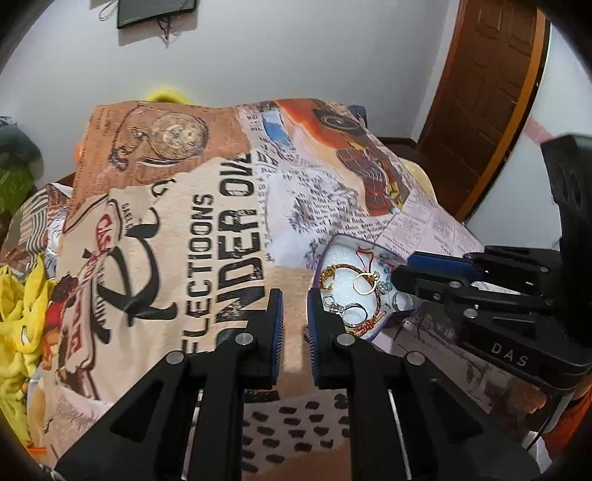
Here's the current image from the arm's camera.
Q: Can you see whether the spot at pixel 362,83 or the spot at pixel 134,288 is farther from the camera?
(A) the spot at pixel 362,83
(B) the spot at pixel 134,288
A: A
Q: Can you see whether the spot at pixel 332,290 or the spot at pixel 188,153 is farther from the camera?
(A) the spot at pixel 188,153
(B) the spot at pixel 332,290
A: A
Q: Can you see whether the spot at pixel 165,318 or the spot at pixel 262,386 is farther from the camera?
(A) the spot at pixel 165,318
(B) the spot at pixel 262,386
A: A
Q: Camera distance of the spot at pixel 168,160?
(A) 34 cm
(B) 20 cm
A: A
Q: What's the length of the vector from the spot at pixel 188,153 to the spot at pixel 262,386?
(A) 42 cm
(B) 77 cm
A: A
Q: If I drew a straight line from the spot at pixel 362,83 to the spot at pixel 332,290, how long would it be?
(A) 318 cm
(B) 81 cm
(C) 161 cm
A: C
